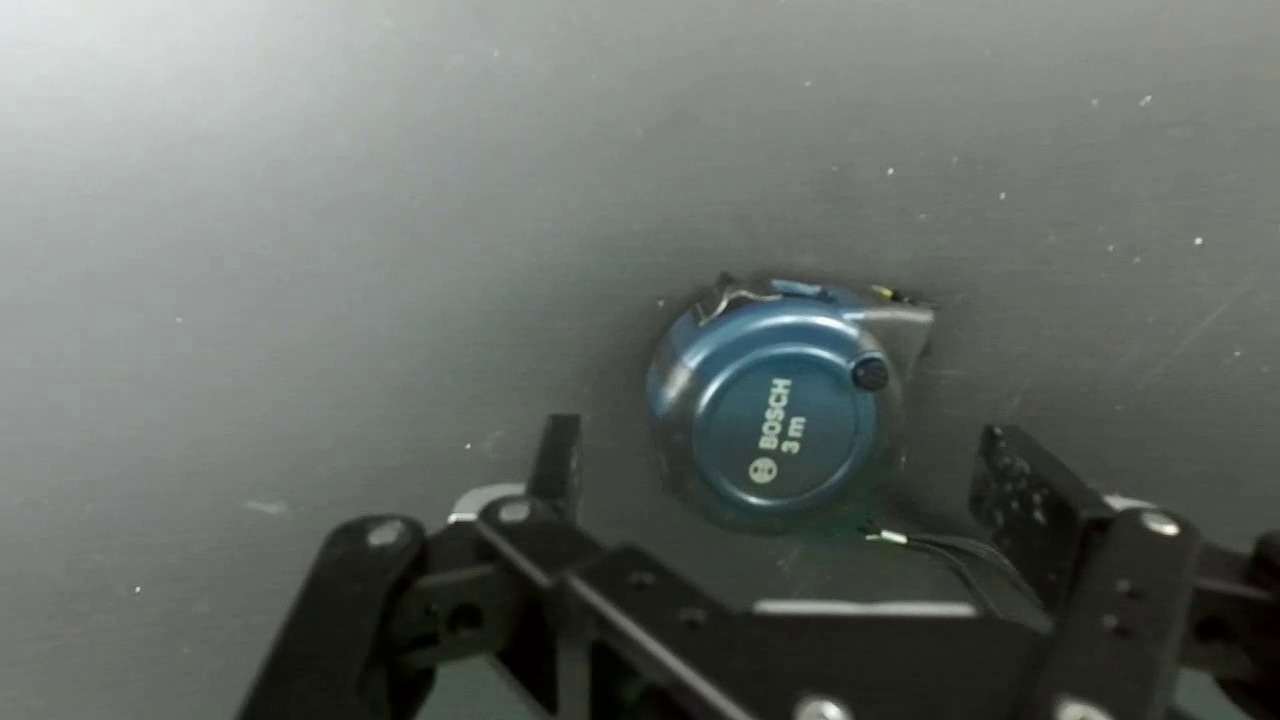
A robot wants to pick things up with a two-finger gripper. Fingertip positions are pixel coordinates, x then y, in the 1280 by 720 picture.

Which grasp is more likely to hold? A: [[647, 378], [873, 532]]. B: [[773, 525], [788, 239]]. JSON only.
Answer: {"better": "B", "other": "slips"}

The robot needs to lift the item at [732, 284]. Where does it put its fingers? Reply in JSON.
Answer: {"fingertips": [[633, 467], [949, 329]]}

